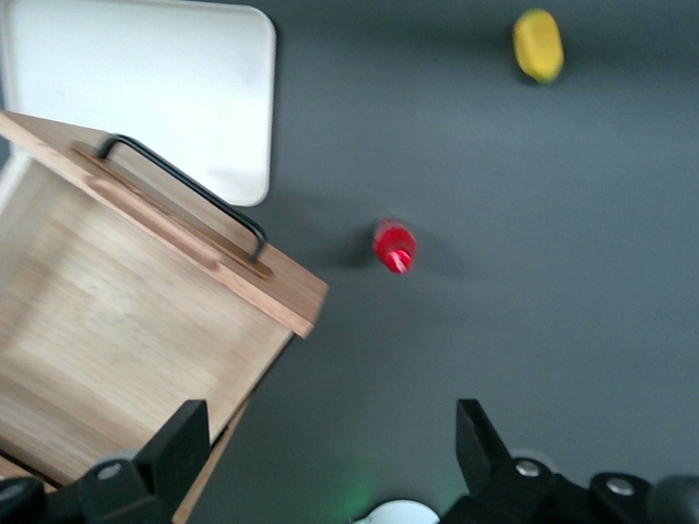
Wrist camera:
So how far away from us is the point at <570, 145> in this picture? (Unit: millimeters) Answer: Around 599 mm
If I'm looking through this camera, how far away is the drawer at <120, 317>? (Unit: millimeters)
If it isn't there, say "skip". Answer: Around 387 mm
